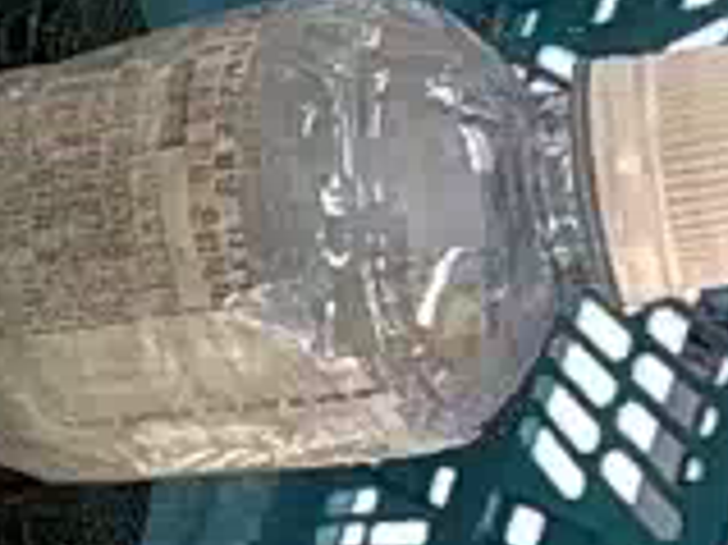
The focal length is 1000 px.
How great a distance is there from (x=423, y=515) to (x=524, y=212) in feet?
0.690

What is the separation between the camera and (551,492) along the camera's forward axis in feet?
0.905

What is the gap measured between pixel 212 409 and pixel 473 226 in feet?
0.143

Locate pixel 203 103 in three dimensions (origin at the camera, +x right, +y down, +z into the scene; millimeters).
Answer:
(-20, -22, 133)

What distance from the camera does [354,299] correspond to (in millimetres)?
129

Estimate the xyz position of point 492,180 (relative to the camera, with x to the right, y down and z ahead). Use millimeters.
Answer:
(17, -12, 133)

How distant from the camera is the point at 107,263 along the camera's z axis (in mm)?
136

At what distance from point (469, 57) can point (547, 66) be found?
224mm

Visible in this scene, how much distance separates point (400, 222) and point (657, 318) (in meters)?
0.153

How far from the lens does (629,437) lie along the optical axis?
0.256m

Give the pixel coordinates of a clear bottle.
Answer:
(414, 226)

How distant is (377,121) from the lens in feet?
0.426

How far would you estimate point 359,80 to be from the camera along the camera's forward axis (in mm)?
131

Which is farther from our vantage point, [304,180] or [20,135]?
[20,135]

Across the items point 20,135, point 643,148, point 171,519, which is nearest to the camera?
point 643,148

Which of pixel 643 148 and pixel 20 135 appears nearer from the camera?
pixel 643 148

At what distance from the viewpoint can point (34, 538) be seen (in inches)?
6.25

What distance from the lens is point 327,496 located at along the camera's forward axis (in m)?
0.382
